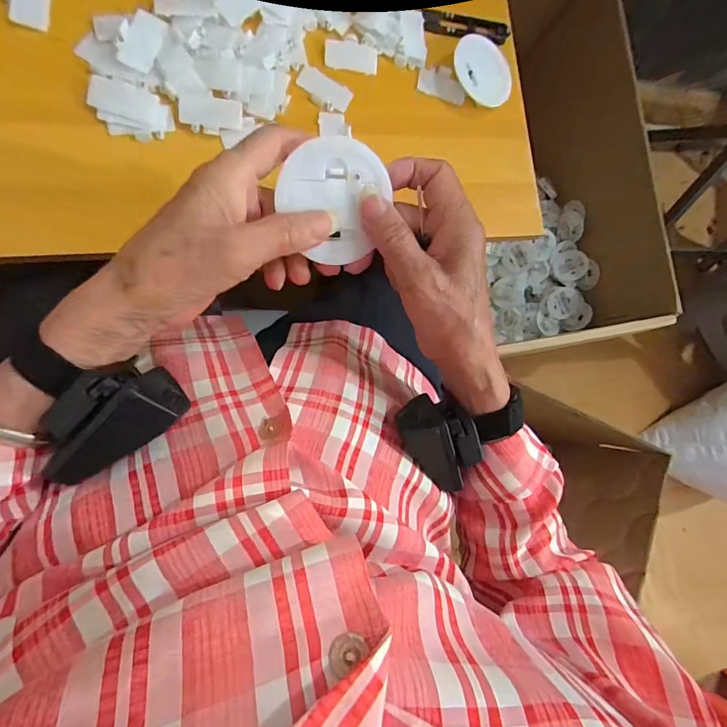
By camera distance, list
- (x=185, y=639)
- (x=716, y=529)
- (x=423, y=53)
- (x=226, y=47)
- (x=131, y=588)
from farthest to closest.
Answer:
1. (x=716, y=529)
2. (x=423, y=53)
3. (x=226, y=47)
4. (x=131, y=588)
5. (x=185, y=639)

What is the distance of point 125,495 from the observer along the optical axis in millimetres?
209

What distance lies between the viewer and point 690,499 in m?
1.04

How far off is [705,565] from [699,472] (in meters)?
0.28

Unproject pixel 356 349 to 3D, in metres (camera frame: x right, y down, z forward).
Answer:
(-0.006, -0.011, 0.320)

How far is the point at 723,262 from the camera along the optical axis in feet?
3.25

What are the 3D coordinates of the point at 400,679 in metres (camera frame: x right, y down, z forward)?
(0.013, 0.110, 0.141)

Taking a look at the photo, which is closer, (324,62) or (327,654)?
(327,654)

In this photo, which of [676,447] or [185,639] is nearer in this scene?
[185,639]

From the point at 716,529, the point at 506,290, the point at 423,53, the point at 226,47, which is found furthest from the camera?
the point at 716,529

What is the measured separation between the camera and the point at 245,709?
123mm

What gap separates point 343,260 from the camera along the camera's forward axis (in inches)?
9.62

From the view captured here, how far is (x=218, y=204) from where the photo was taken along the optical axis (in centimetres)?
19.6

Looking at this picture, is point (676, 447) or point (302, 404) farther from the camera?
point (676, 447)

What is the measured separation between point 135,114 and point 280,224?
210mm

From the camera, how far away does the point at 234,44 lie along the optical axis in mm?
332

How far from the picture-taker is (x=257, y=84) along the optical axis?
33.5 cm

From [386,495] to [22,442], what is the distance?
19.3 cm

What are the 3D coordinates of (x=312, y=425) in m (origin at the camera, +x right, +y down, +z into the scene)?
(-0.030, 0.036, 0.234)

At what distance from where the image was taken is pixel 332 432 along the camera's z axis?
23.8 cm

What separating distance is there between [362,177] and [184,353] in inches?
6.20

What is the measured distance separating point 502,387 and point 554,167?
35.01 inches

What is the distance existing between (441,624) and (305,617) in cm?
6.1
